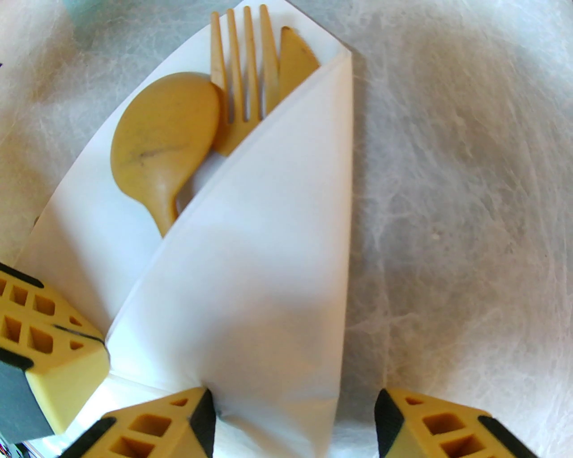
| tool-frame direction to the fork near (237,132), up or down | Up |
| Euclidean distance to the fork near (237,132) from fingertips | 0.084 m |
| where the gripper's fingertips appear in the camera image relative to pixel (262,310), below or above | Below |
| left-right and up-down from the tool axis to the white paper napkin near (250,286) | Left by 0.013 m, up by 0.038 m |
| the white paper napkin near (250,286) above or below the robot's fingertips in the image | Above |
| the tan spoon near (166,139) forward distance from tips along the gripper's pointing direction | 0.023 m |
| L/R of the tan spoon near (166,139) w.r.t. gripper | Left |
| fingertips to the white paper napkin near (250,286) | 0.041 m |
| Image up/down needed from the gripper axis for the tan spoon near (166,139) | Up |
